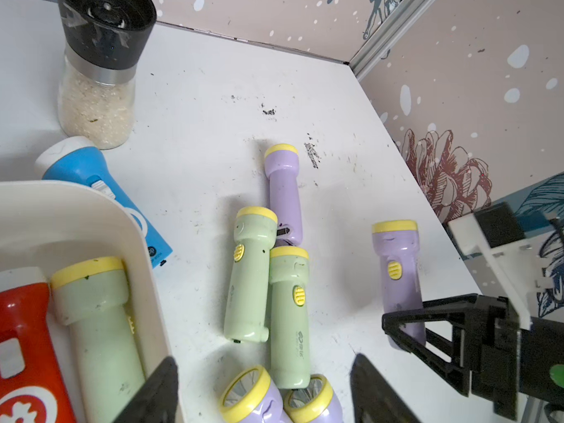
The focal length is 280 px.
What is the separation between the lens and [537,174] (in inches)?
21.36

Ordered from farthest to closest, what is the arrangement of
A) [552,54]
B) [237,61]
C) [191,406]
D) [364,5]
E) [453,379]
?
[364,5] > [552,54] > [237,61] > [453,379] > [191,406]

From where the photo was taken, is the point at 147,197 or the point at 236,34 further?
the point at 236,34

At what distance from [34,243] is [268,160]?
244mm

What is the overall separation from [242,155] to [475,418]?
0.469 metres

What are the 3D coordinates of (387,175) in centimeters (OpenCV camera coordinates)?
(20.4, -6.8, 56.5)

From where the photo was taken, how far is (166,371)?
0.273ft

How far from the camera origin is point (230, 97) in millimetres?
401

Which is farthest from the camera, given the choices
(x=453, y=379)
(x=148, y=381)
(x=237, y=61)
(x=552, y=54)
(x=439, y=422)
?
(x=552, y=54)

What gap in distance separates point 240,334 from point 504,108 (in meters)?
0.623

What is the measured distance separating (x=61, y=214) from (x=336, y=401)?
0.258m

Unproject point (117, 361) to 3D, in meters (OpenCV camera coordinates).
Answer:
(-0.106, 0.090, 0.173)

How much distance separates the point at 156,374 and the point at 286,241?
233 mm

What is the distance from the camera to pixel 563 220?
0.531 metres

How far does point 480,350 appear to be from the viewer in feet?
0.745

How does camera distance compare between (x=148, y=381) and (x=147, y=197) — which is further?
(x=147, y=197)

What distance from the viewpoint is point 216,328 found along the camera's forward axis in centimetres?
25.6

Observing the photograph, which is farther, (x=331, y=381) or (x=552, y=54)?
(x=552, y=54)

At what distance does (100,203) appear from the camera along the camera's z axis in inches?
6.89

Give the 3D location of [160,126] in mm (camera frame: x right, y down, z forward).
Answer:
(-141, -92, 312)

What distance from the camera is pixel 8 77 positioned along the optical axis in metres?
0.239

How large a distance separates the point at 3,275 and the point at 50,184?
5.4 cm

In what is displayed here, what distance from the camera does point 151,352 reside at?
17.7cm
